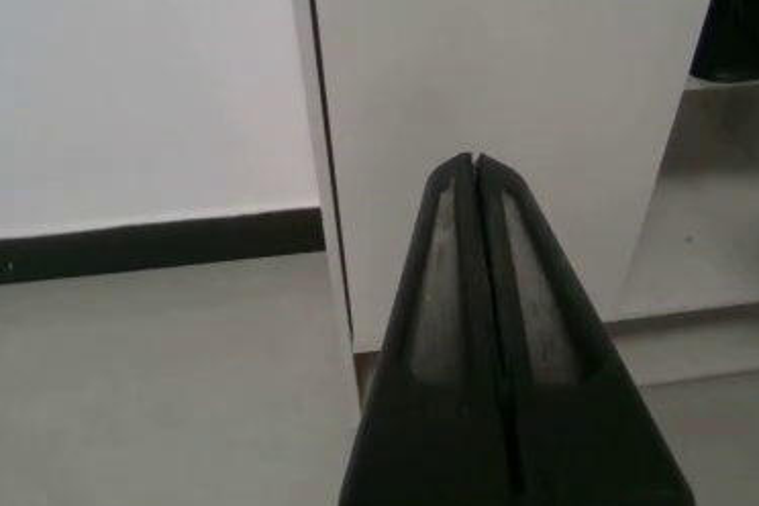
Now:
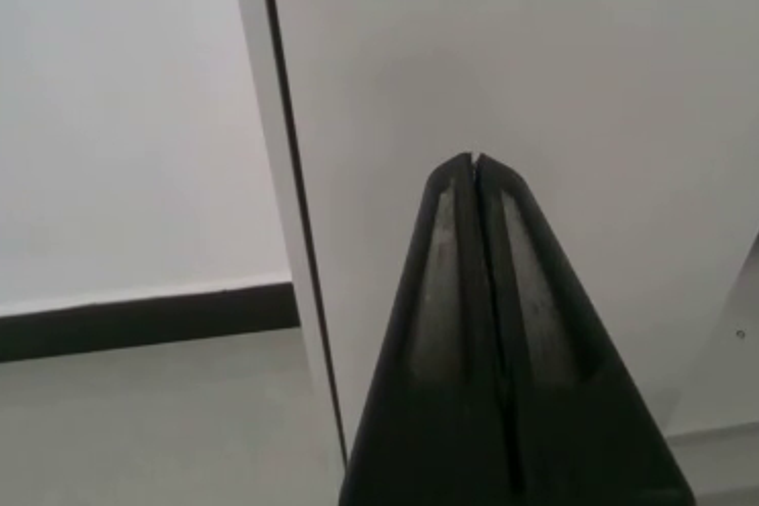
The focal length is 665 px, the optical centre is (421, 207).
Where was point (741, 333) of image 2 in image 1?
[689, 238]
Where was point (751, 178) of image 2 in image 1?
[666, 61]
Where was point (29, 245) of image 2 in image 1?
[77, 168]
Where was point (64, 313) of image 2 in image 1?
[104, 232]
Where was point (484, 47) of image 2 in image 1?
out of view
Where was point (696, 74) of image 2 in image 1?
out of view
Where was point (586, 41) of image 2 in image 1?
out of view
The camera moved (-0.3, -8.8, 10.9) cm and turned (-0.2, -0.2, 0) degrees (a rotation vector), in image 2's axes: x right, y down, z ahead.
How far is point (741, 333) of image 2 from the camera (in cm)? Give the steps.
Same point in image 1: (689, 238)
Lens distortion: small
Without the rotation = (689, 238) rotated by (0.2, 0.2, 0) degrees = (692, 236)
Disparity in y = 236 - 333 = -97 px
Pixels from centre = 236 - 207 = 29 px
Depth = (focal length × move down - pixels from centre × move ahead) / disparity = (665 × (-8.8) - 29 × 10.9) / (-97) = (-5852 - 316.1) / (-97) = -6168.1 / (-97) = 63.6 cm
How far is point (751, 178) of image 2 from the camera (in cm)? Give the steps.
Same point in image 1: (666, 61)
Lens distortion: small
Without the rotation = (666, 61) rotated by (0.2, 0.2, 0) degrees = (669, 58)
Disparity in y = 58 - 178 = -120 px
Pixels from centre = 58 - 207 = -149 px
Depth = (focal length × move down - pixels from centre × move ahead) / disparity = (665 × (-8.8) - (-149) × 10.9) / (-120) = (-5852 - (-1624.1)) / (-120) = -4227.9 / (-120) = 35.2 cm
